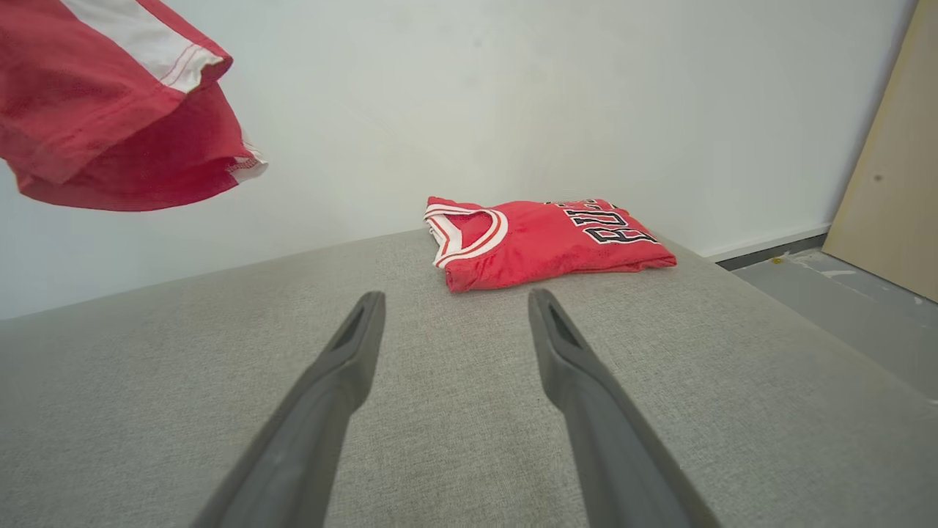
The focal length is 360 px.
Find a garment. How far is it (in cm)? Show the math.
Pixel: (516, 243)
Edge pixels: (438, 244), (665, 248)
Size in pixels = √((665 - 438)² + (248 - 244)²) = 227 px
Real size ≈ 20.9 cm
Depth = focal length · real size / size in pixels = 360 · 20.9 / 227 = 33.1 cm
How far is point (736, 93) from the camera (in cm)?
65.4
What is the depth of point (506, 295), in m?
0.303
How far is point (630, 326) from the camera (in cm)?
26.4
